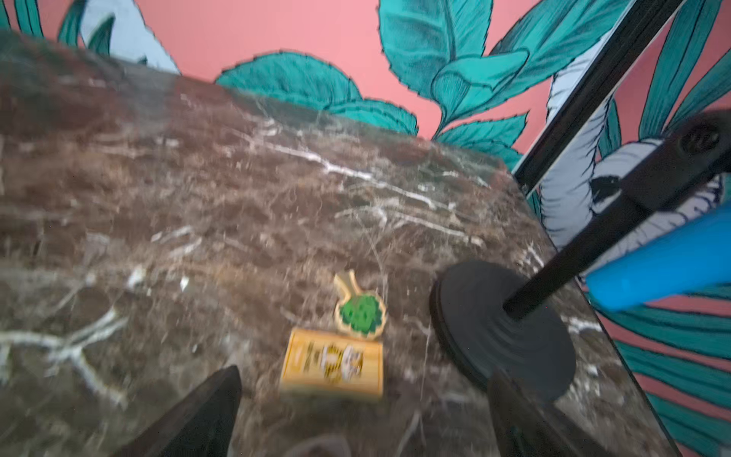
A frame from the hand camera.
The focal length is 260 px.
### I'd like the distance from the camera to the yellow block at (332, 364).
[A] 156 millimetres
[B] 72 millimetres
A

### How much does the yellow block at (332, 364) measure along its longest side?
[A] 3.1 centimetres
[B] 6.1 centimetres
B

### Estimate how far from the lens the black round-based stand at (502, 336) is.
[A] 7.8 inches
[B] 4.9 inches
A

